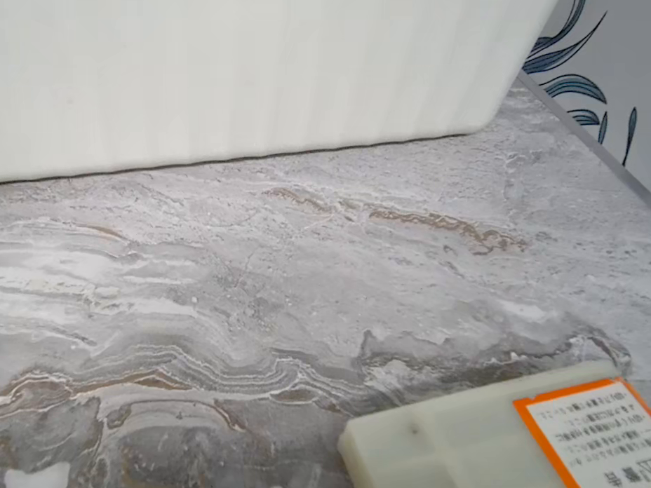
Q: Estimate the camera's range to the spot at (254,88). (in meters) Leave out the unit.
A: 0.238
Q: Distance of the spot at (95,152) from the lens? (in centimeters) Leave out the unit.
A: 23.0
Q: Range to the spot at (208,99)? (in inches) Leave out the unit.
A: 9.2
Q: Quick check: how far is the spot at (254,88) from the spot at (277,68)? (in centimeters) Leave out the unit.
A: 1.4
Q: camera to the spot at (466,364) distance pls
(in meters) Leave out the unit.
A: 0.199
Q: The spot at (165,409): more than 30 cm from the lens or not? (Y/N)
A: N
